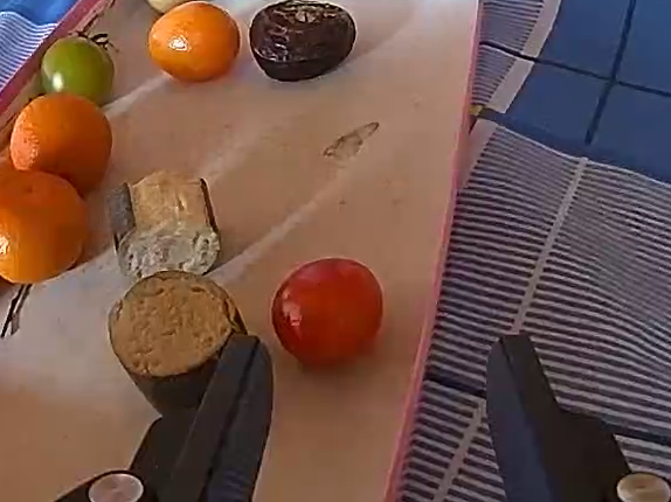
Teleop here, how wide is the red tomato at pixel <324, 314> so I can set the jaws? The red tomato at pixel <324, 314>: about 1.2in.
